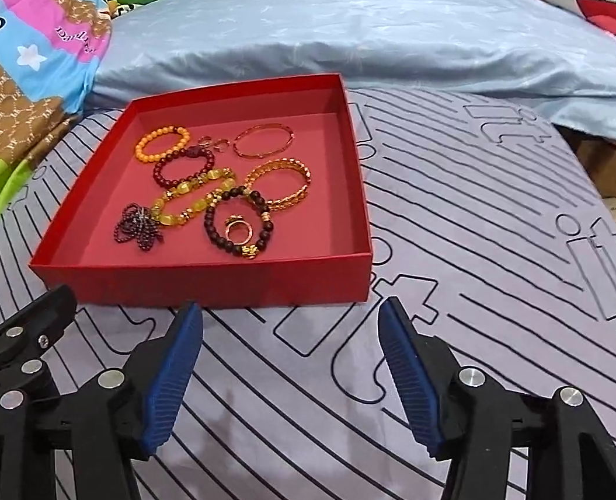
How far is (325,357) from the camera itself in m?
0.211

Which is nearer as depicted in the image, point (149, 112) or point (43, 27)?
point (149, 112)

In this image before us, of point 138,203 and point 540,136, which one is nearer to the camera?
point 138,203

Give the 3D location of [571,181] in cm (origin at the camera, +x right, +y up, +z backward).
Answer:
(26.2, 6.0, -28.4)

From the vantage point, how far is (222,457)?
177 millimetres

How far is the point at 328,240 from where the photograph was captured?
0.863 ft

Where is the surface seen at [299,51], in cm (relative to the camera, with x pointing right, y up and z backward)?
(-1.0, 27.6, -45.0)

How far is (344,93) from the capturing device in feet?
1.009

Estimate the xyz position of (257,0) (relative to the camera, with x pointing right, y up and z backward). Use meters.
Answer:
(-0.102, 0.528, -0.633)

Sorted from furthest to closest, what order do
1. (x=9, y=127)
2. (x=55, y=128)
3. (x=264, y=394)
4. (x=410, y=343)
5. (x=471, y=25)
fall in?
(x=471, y=25), (x=55, y=128), (x=9, y=127), (x=264, y=394), (x=410, y=343)

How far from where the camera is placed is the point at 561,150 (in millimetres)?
320

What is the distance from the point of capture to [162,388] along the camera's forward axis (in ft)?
0.253

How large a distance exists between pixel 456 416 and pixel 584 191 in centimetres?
32.8

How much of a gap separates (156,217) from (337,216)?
147 mm

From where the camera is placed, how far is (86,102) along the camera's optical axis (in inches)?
19.74

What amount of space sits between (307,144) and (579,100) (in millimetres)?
461

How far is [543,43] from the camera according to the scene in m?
0.451

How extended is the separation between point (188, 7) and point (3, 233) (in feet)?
2.175

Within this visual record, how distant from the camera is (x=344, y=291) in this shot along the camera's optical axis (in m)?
0.216

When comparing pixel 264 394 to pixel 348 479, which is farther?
pixel 264 394

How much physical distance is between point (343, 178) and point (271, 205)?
0.069m

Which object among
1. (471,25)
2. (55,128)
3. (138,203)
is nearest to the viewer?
(138,203)
